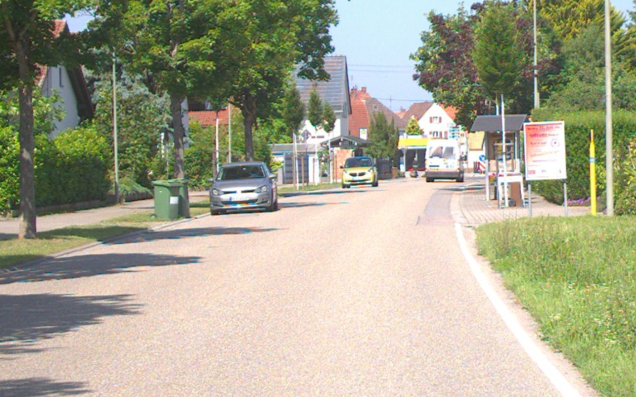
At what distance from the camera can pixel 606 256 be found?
26989mm

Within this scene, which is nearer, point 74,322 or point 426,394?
point 426,394

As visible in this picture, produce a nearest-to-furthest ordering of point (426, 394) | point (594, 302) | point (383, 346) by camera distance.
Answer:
point (426, 394) < point (383, 346) < point (594, 302)

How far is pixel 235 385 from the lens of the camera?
14163 mm

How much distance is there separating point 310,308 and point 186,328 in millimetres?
2526

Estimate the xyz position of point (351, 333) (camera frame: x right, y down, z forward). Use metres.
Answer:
(0.28, 1.12, 18.19)

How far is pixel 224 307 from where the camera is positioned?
2095 cm

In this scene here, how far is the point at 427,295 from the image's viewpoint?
74.9ft

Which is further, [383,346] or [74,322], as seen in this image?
[74,322]

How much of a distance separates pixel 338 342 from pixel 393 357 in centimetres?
129

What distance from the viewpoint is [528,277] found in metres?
25.1

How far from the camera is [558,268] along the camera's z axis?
23.9 metres

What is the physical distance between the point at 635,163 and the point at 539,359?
3571cm

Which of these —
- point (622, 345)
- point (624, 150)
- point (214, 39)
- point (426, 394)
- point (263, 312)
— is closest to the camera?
point (426, 394)

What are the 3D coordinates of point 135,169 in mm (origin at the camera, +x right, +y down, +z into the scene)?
(-6308, -1000, 75534)

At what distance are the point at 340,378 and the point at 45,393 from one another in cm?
207

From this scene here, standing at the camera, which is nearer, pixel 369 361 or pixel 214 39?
pixel 369 361

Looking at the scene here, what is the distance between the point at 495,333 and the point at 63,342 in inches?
143

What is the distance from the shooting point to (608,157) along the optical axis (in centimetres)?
5839

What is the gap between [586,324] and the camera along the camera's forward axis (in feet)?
57.9

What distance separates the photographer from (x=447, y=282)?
25235mm

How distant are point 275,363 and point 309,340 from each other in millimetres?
1847

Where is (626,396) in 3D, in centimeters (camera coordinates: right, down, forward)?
(191, 122, 1340)
